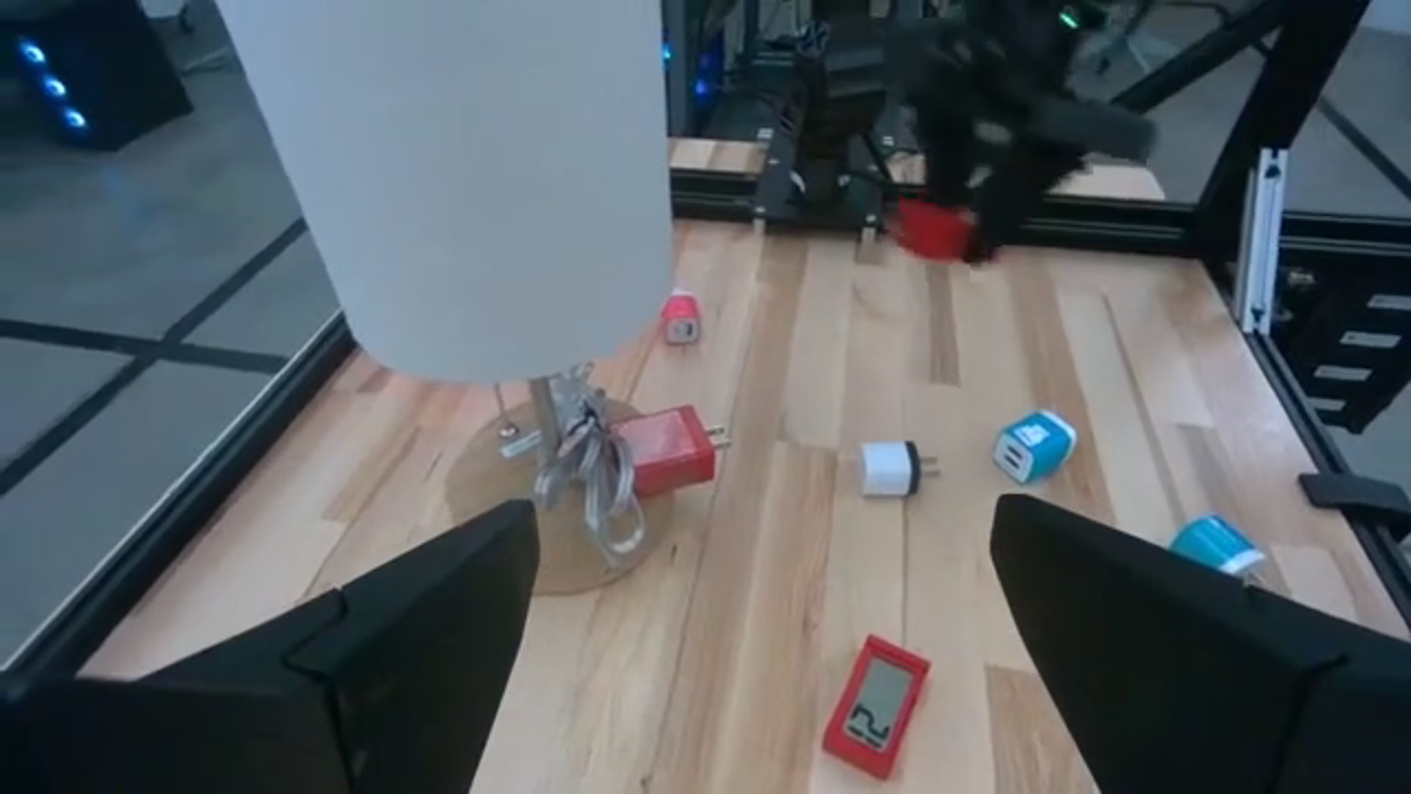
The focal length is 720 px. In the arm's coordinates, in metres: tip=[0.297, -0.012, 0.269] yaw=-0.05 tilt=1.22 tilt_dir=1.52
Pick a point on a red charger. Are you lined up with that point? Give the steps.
Red charger: pixel (673, 444)
Spot straight below the gripper: below the picture
Gap right in the picture: about -0.037 m
Gap up in the picture: about 0.241 m
Picture right, in the arm's axes = (cos(yaw), sin(yaw)) = (cos(-0.05), sin(-0.05)) = (0.999, -0.050)
Picture up, in the arm's axes = (-sin(yaw), cos(yaw)) = (0.050, 0.999)
Move = gap right * picture right + gap up * picture up = -0.037 * (0.999, -0.050) + 0.241 * (0.050, 0.999) = (-0.025, 0.243) m
New position = tip + move = (0.297, -0.012) + (-0.025, 0.243) = (0.272, 0.231) m
Distance to move = sqrt((-0.025)^2 + 0.243^2) = 0.244 m
Lined up (within 0.02 m)? 0.244 >= 0.02, so no
